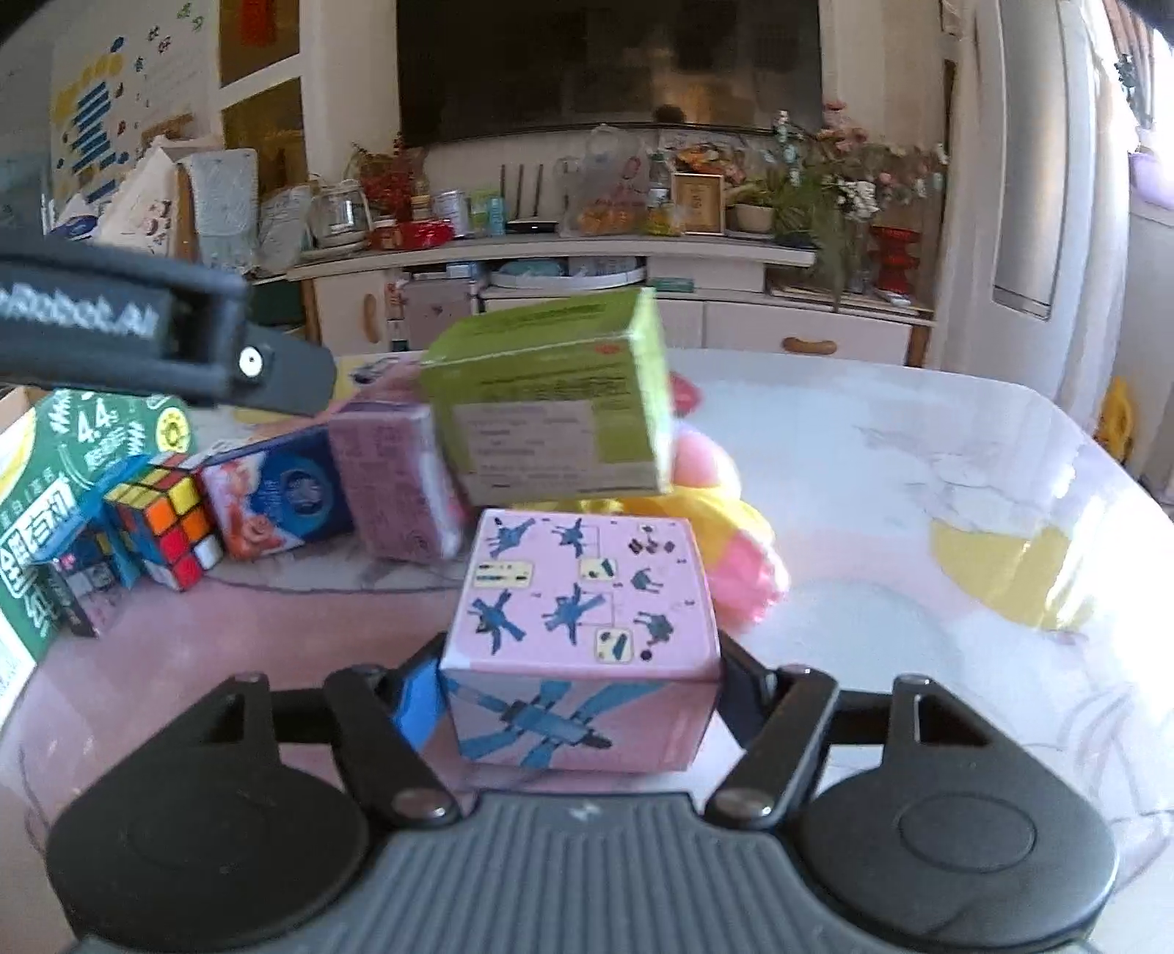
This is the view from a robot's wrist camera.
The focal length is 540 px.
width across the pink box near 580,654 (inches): 2.3
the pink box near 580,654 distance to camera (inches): 4.3
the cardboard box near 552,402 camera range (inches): 7.6
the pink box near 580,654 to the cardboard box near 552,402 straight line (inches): 4.3
